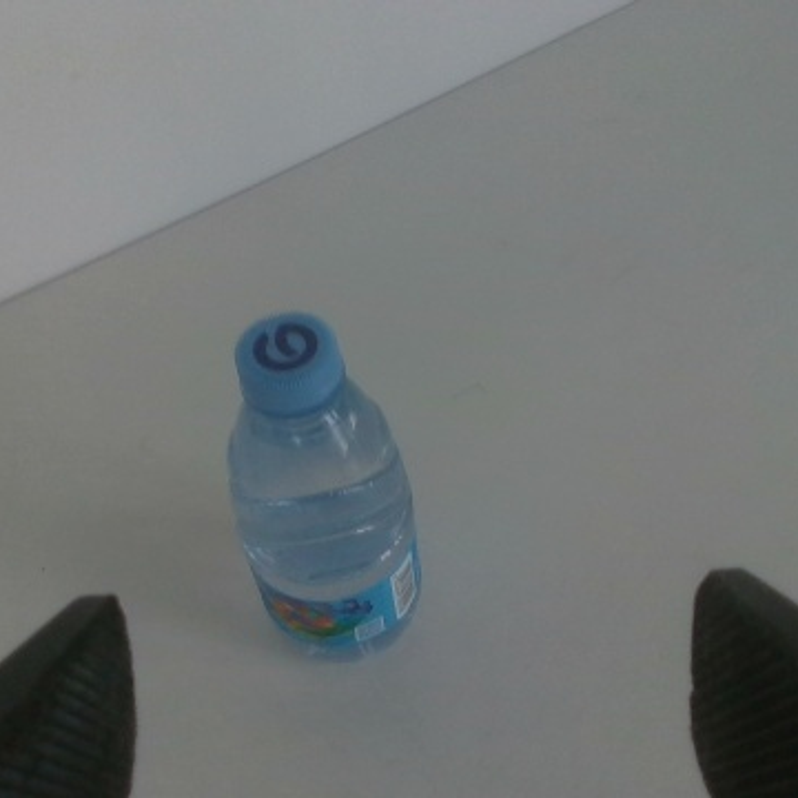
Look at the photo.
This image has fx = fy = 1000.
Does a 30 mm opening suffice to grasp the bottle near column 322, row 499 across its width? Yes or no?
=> no
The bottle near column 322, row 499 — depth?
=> 326 mm
